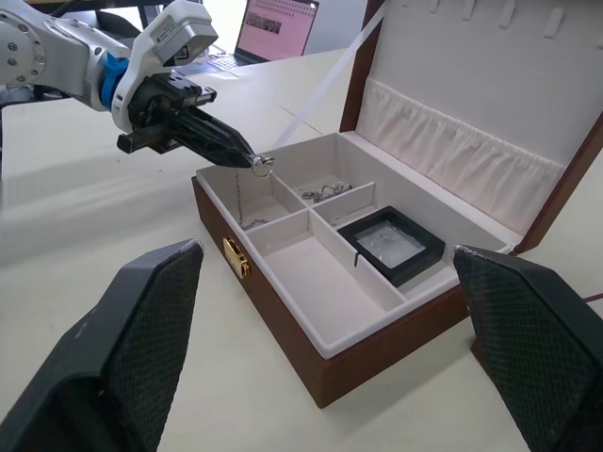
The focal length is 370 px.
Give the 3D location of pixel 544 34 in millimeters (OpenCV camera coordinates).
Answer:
(163, -127, 240)

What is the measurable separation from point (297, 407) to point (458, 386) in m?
0.11

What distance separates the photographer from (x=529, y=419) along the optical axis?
7.2cm

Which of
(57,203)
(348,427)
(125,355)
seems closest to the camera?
(125,355)

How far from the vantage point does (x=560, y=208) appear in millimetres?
246

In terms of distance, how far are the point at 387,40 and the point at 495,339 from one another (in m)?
0.34

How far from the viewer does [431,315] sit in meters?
0.23

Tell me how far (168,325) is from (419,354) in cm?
22.2

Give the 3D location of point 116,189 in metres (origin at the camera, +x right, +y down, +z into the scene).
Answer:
(-0.210, -0.041, 0.418)

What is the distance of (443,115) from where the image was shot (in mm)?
315

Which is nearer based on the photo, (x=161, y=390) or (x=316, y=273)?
(x=161, y=390)

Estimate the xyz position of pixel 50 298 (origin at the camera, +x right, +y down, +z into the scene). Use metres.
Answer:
(-0.204, 0.060, 0.298)

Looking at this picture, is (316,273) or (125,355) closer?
(125,355)

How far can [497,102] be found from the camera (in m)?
0.28

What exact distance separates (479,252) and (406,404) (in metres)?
0.18

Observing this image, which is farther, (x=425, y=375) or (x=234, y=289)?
(x=234, y=289)

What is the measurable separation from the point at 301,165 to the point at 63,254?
24.5 cm

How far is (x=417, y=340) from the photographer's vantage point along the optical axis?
0.25 metres

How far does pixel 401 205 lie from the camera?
0.34 metres

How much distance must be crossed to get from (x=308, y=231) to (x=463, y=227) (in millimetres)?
133

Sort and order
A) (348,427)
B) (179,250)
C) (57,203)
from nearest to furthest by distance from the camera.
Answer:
(179,250) → (348,427) → (57,203)

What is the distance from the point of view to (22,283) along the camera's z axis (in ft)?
1.02

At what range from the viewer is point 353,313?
0.900ft
